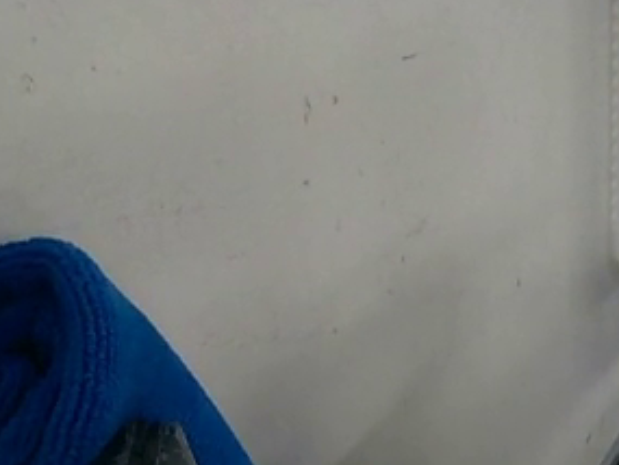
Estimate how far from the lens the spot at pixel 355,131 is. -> 263 millimeters
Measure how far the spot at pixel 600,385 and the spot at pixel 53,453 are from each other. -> 458 millimeters
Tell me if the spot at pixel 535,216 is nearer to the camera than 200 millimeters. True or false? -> false
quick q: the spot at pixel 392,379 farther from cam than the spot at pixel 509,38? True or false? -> false
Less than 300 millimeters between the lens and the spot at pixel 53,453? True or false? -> true
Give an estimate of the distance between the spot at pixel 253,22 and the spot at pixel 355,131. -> 57 millimeters
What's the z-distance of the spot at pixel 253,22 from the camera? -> 218 millimeters
